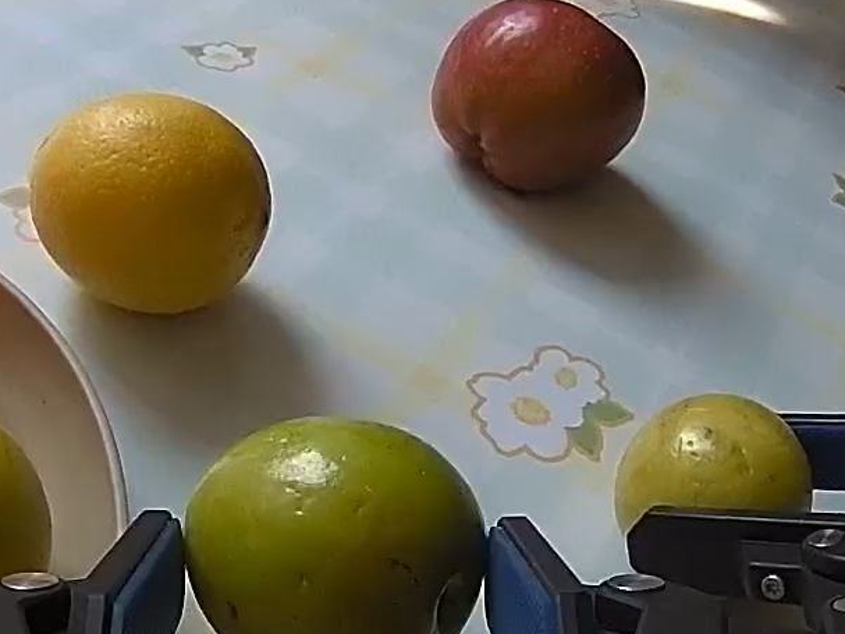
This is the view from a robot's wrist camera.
Picture a shutter sliding down over the image from the top. Which gets covered first: the green fruit at (336, 560) or the red apple? Format: JSON

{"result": "the red apple"}

Which direction, right or left as seen by the camera, moves the green fruit at (336, 560) horizontally farther from the red apple? Format: JSON

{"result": "left"}

Camera's view: is leftward or rightward the way to push the red apple so it ends up touching the yellow orange at (151, 201)? Format: JSON

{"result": "leftward"}

To set a block down between the yellow orange at (151, 201) and the green fruit at (336, 560) in the image, which side of the green fruit at (336, 560) should it go on, left or right? Format: JSON

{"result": "left"}

